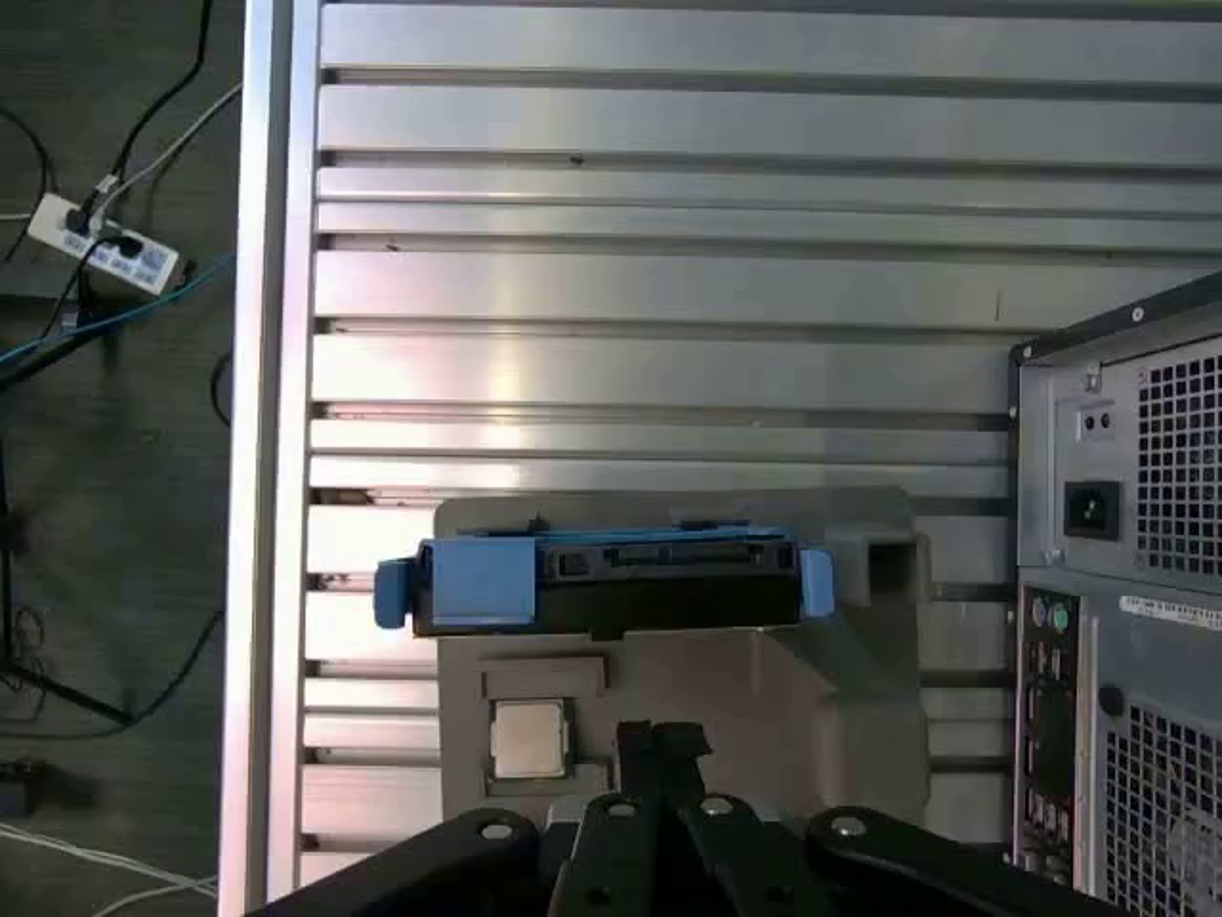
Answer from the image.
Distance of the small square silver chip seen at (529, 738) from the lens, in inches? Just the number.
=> 13.0
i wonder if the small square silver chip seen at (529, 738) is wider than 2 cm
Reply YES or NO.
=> YES
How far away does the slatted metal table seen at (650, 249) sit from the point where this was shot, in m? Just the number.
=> 0.360
